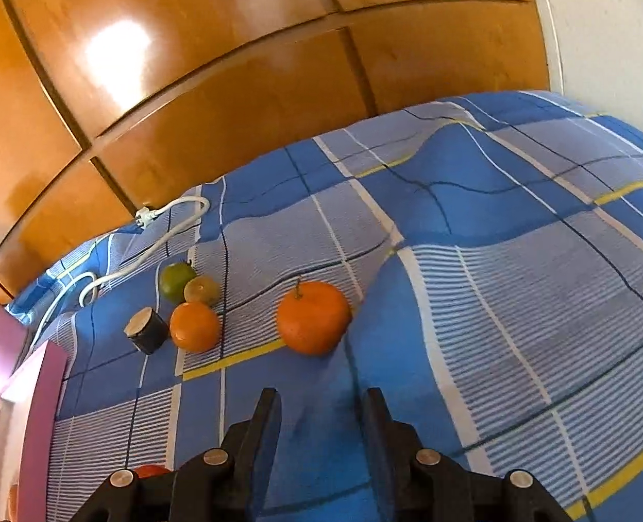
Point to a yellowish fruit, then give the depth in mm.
(202, 290), 222 mm
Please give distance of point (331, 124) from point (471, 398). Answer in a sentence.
Point (331, 124) and point (471, 398) are 414 mm apart.
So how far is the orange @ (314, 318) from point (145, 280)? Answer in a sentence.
The estimated distance from point (145, 280) to the orange @ (314, 318) is 226 mm.
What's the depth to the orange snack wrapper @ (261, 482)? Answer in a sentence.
I don't see the orange snack wrapper anywhere in the frame.
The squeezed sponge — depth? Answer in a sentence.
I can't tell, because I don't see any squeezed sponge.
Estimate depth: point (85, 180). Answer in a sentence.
The range from the camera to point (85, 180) is 381 mm.
